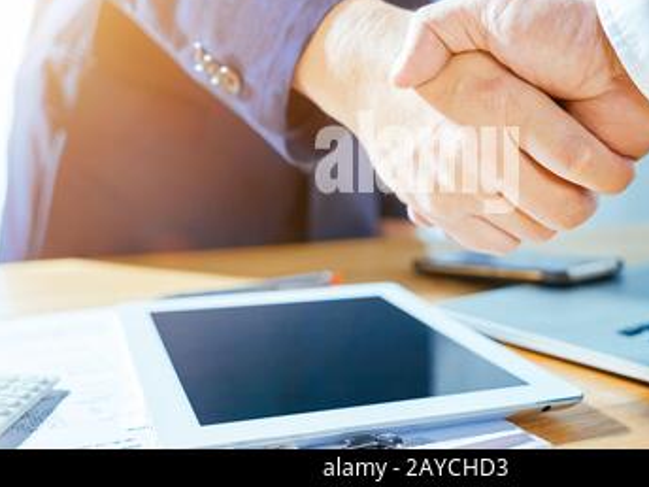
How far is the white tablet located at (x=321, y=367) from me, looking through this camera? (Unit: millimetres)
The camera is separated from the white tablet located at (x=321, y=367) by 588 mm.
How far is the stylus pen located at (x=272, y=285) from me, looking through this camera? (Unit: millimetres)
The camera is separated from the stylus pen located at (x=272, y=285) by 777 mm.
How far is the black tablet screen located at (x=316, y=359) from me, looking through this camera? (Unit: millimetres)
The camera is separated from the black tablet screen located at (x=316, y=359) by 598 mm.
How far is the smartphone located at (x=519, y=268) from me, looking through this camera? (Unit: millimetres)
The camera is separated from the smartphone located at (x=519, y=268) by 818 mm.
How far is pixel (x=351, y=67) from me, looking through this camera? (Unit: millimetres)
The camera is separated from pixel (x=351, y=67) by 725 mm.
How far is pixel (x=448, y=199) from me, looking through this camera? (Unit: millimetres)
The camera is separated from pixel (x=448, y=199) by 697 mm.
